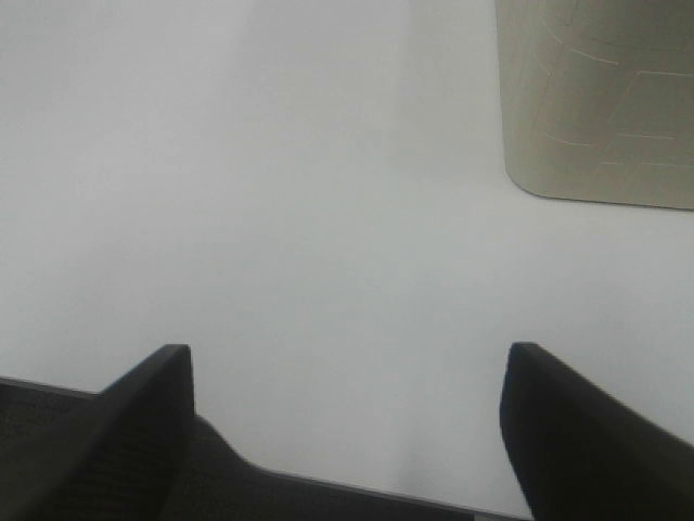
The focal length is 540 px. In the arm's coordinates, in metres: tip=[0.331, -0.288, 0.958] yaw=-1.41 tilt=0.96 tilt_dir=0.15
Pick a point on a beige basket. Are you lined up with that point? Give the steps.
Beige basket: pixel (602, 98)
Spot straight below the gripper: (328, 518)
Offset right in the picture ≈ 0.148 m
Offset up in the picture ≈ 0.197 m
Picture right, in the arm's axes = (cos(yaw), sin(yaw)) = (cos(-1.41), sin(-1.41)) = (0.160, -0.987)
Picture up, in the arm's axes = (-sin(yaw), cos(yaw)) = (0.987, 0.160)
Move = offset right · picture right + offset up · picture up = 0.148 · (0.160, -0.987) + 0.197 · (0.987, 0.160) = (0.218, -0.115) m
Goal = tip + move = (0.331, -0.288) + (0.218, -0.115) = (0.549, -0.403) m
Distance to move = √(0.218² + (-0.115)²) = 0.246 m
Lined up (within 0.02 m)? 0.246 ≥ 0.02, so no
